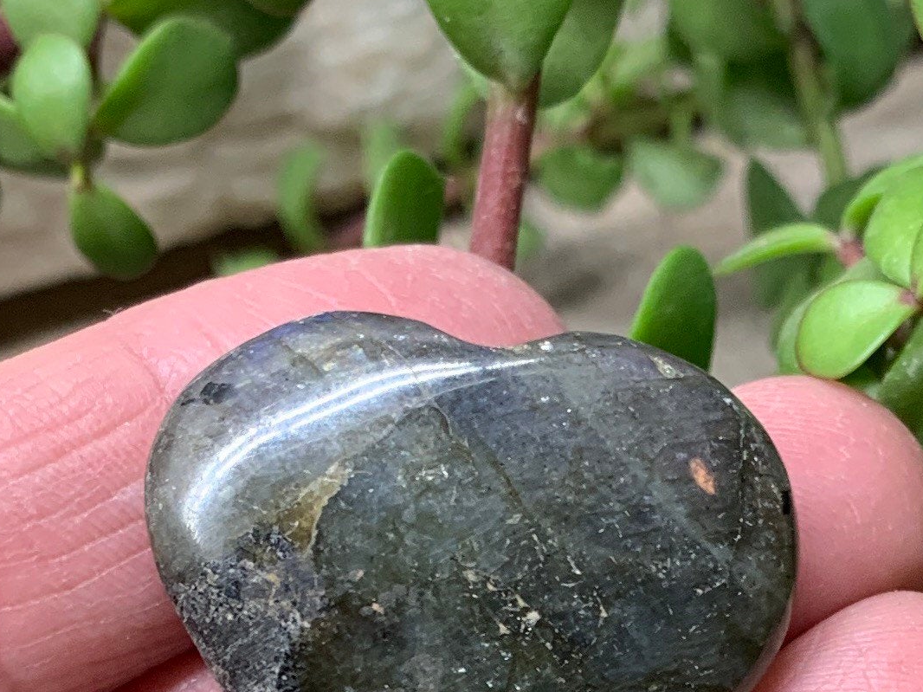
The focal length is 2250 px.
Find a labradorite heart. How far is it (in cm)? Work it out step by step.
Location: (471, 583)
Edge pixels: (148, 490), (762, 666)
Size in pixels = √((762 - 148)² + (666 - 490)²) = 639 px
Actual size ≈ 3.9 cm
Distance = focal length × actual size / size in pixels = 2250 × 3.9 / 639 = 13.7 cm
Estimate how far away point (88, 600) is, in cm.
14.8
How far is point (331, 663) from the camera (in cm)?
13.6
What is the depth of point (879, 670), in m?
0.138
